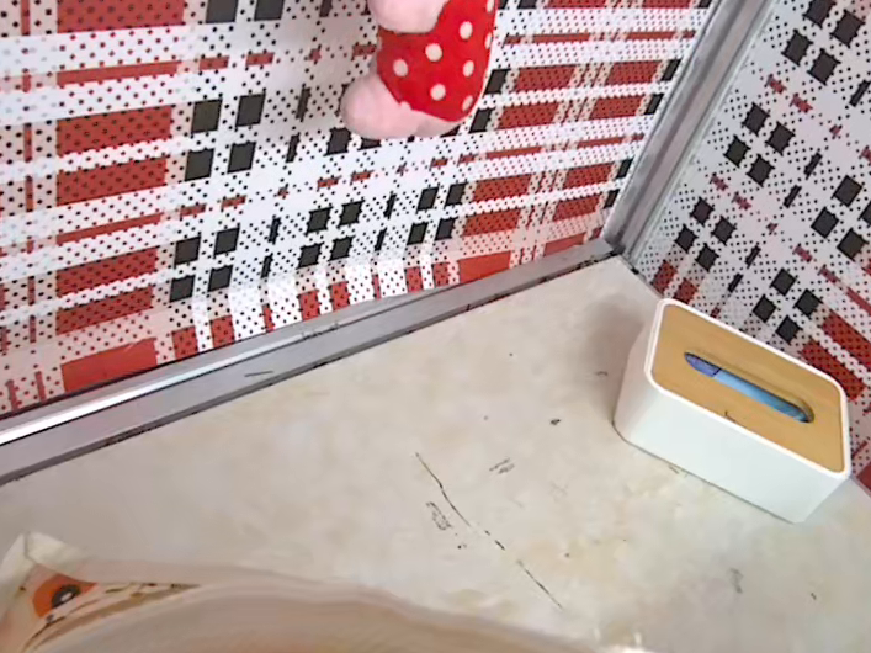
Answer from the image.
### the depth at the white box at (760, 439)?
64.8 centimetres, roughly.

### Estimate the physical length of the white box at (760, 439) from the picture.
Best guess, 19.1 centimetres.

